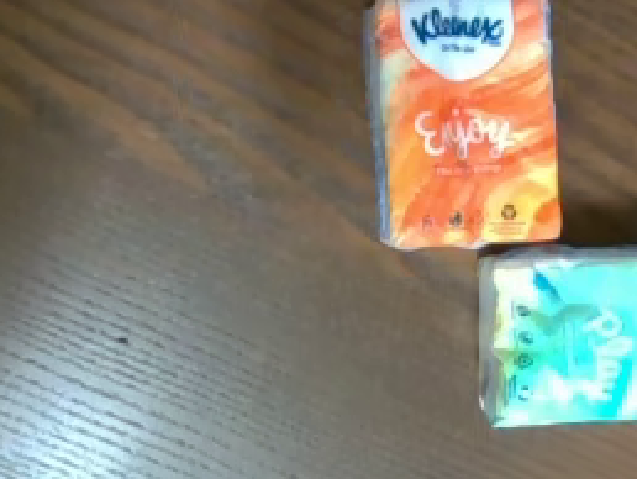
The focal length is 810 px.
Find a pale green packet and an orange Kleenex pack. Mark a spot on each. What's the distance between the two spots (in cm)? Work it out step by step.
Pale green packet: pixel (603, 319), depth ≈ 23.7 cm
Orange Kleenex pack: pixel (460, 35), depth ≈ 23.0 cm
Offset in the image plane ≈ 9.3 cm
Depth offset = 23.7 − 23.0 = 0.7 cm
Straight-line distance = √(offset in the image plane² + depth offset²) = √(9.3² + 0.7²) = 9.3 cm
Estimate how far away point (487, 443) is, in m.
0.27
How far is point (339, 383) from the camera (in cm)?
26.5
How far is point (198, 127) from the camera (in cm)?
25.3
